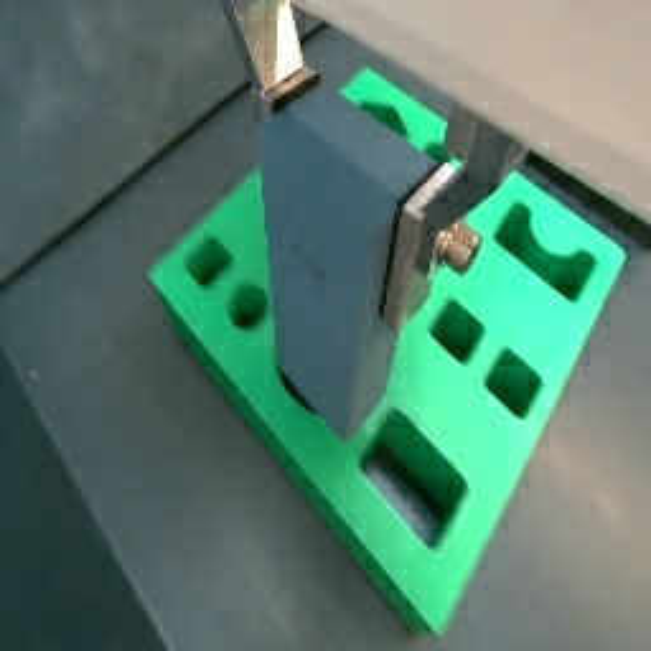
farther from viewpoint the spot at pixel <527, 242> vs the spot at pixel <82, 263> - The spot at pixel <82, 263>.
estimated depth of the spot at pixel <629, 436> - 27 centimetres.
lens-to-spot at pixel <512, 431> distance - 22 centimetres.
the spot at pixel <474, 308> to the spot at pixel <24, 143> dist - 36 centimetres.
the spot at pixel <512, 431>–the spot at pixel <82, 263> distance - 34 centimetres.
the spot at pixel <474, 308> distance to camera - 25 centimetres.
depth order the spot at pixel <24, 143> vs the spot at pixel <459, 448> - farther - The spot at pixel <24, 143>.
